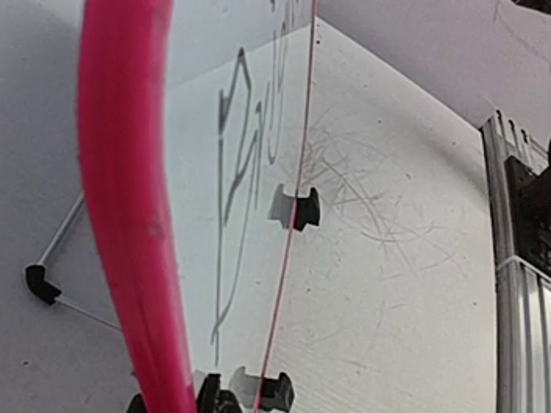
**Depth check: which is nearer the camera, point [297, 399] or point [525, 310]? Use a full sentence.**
Looking at point [297, 399] and point [525, 310], the camera sits closer to point [297, 399].

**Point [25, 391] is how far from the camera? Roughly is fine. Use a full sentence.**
Relative to the camera, point [25, 391] sits at a depth of 248 mm.

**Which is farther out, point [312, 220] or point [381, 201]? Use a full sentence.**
In terms of distance to the camera, between point [312, 220] and point [381, 201] the larger belongs to point [381, 201].

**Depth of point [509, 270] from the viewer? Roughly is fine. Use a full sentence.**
The camera depth at point [509, 270] is 544 mm.

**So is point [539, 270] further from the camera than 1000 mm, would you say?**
No

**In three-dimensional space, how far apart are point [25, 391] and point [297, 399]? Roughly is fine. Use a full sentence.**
Point [297, 399] lies at a distance from point [25, 391] of about 170 mm.

